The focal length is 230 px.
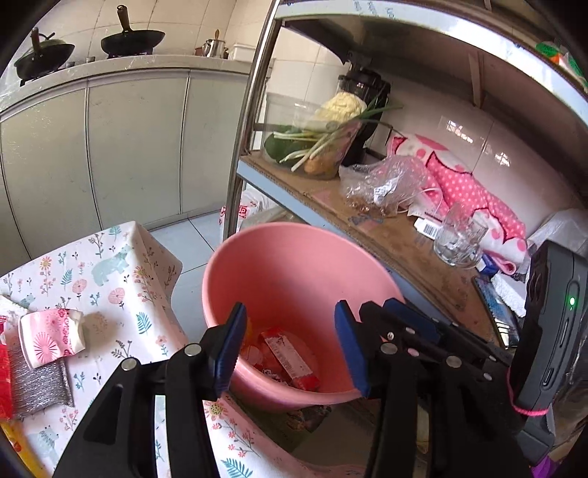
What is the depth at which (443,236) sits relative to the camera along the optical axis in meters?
0.324

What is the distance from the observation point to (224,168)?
1015mm

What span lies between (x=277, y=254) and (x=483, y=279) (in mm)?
399

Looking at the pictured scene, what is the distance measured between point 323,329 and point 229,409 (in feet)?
0.806

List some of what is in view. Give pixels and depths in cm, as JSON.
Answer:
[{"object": "bucket", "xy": [294, 264], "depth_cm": 33.5}, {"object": "table", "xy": [121, 271], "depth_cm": 20.8}, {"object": "shelf", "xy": [396, 235], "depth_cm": 35.2}]

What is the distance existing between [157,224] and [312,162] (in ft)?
2.744

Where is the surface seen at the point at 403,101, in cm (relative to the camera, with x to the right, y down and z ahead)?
(33.5, -44.9, 51.7)

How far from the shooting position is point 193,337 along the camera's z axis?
64.4 cm

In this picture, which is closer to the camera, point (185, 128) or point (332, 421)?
point (332, 421)

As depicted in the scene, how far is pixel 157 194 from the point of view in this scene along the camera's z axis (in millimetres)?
836

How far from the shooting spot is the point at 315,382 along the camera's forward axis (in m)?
0.335

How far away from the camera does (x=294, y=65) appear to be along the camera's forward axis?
719 mm

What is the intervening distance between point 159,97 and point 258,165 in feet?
1.869

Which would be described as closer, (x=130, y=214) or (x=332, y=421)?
(x=332, y=421)

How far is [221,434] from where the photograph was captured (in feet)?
0.403

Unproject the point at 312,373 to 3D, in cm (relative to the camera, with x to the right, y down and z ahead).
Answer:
(3.3, 21.2, 34.8)

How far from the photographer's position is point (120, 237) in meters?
0.238

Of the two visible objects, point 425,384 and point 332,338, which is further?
point 332,338
